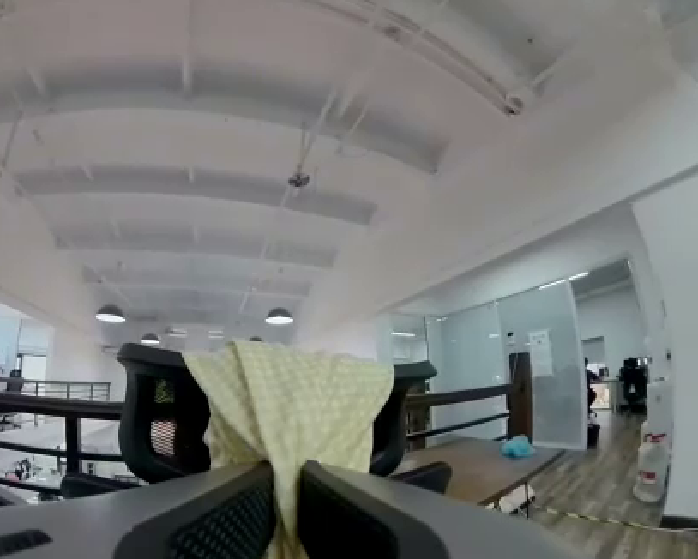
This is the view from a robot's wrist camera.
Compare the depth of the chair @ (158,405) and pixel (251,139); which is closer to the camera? chair @ (158,405)
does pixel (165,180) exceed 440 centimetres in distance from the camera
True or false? False.
